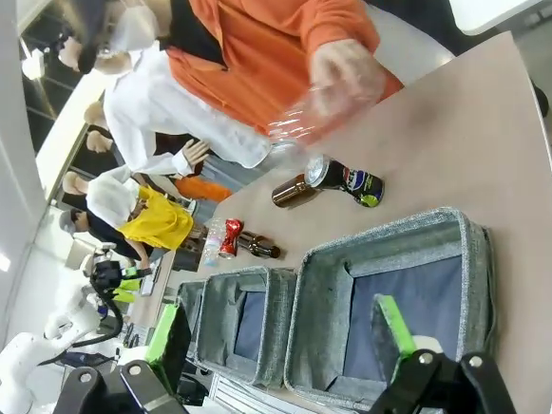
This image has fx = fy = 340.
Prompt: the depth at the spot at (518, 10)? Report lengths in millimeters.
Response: About 420 millimeters.

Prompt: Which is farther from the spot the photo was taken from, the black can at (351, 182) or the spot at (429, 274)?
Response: The black can at (351, 182).

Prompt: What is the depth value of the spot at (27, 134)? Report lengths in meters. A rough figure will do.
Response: About 3.34 meters.

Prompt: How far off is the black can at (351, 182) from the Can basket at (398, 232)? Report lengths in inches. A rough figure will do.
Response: About 6 inches.

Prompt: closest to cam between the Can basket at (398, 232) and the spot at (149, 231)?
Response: The Can basket at (398, 232).

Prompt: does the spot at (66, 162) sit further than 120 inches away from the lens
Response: Yes.

